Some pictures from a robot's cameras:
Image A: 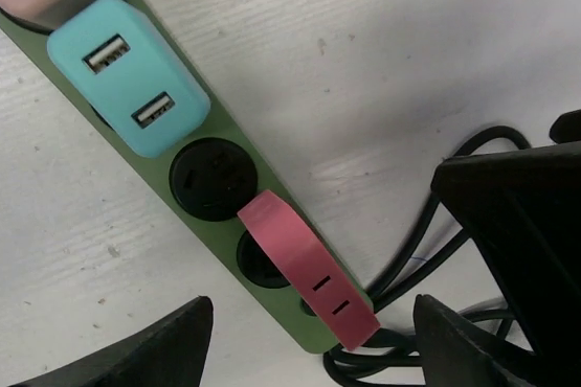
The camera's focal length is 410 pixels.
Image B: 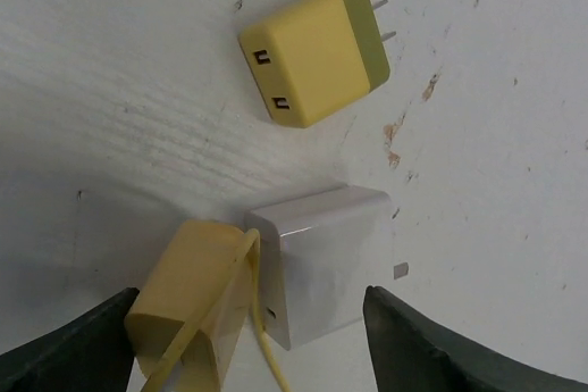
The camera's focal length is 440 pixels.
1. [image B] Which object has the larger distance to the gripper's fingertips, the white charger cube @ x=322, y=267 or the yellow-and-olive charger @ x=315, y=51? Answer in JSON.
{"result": "yellow-and-olive charger"}
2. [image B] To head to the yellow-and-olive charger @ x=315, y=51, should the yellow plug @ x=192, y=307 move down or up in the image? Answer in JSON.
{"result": "up"}
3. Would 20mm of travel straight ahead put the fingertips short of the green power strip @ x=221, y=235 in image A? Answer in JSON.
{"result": true}
